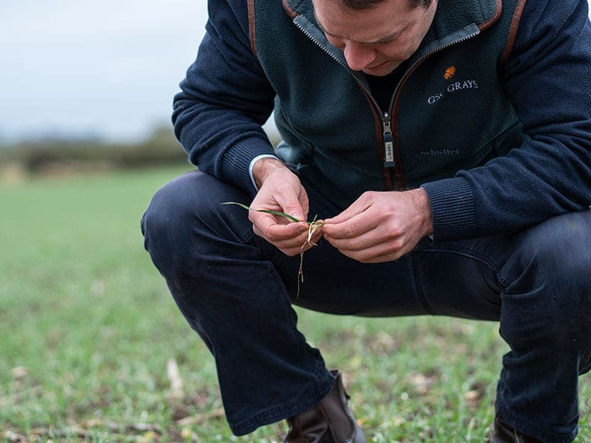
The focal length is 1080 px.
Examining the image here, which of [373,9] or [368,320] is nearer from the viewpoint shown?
[373,9]

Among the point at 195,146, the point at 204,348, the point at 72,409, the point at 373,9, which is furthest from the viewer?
the point at 204,348

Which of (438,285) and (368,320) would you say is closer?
(438,285)

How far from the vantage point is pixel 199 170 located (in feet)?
9.88

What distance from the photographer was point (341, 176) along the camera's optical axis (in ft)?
10.0

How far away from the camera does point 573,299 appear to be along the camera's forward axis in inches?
103

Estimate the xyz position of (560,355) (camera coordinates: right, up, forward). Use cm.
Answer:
(65, -33, 268)

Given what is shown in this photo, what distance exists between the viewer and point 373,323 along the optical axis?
5785 millimetres

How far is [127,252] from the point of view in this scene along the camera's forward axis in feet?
33.0

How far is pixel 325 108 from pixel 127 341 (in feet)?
10.1

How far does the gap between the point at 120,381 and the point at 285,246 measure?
2139 mm

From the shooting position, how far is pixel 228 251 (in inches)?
112

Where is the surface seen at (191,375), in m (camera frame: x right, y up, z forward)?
(-0.45, -0.67, 4.72)

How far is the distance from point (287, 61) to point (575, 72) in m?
0.77

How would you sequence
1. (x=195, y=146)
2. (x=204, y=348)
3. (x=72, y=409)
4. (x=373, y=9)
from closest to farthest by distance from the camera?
1. (x=373, y=9)
2. (x=195, y=146)
3. (x=72, y=409)
4. (x=204, y=348)

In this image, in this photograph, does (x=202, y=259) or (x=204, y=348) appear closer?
(x=202, y=259)

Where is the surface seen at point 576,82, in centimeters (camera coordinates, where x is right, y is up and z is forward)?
(71, 35, 272)

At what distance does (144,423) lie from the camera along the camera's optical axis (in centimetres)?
394

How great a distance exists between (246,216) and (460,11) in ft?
2.55

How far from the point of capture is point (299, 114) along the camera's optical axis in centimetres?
300

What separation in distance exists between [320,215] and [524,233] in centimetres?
65

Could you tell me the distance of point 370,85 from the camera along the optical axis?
2891 millimetres

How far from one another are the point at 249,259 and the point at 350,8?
28.8 inches
